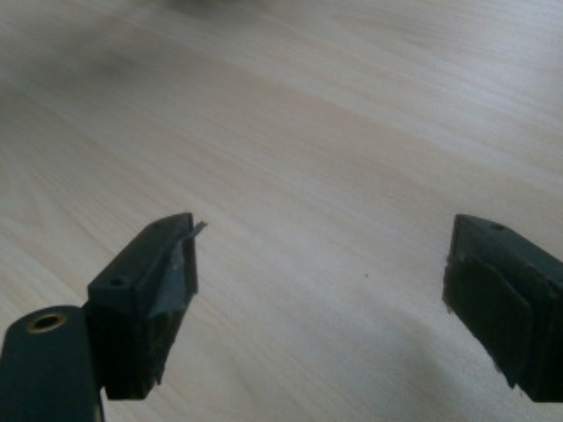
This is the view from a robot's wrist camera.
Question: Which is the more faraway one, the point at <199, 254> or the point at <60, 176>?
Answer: The point at <60, 176>

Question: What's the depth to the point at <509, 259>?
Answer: 7.4 cm

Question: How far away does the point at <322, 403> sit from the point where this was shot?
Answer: 11.9 cm

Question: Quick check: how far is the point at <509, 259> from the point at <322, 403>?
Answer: 7.5 cm

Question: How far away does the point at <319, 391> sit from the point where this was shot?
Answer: 12.1 cm

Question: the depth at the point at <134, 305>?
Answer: 6.5 cm

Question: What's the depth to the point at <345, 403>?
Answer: 11.9 cm

